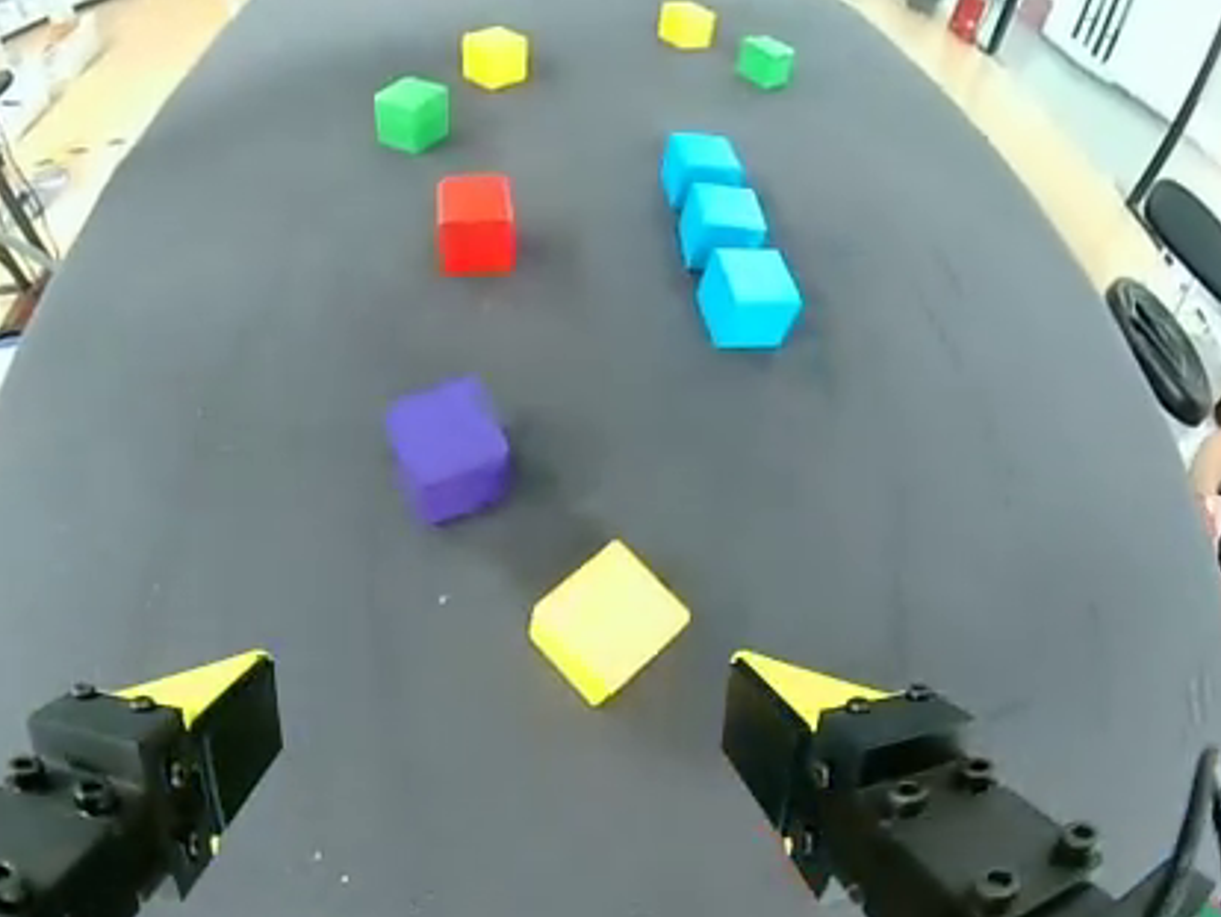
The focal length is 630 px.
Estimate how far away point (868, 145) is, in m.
0.343
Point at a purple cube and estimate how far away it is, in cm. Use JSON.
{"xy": [449, 446], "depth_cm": 18.0}
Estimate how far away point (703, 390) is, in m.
0.230
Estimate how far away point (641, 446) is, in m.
0.217
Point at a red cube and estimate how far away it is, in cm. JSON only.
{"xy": [473, 222], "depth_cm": 23.4}
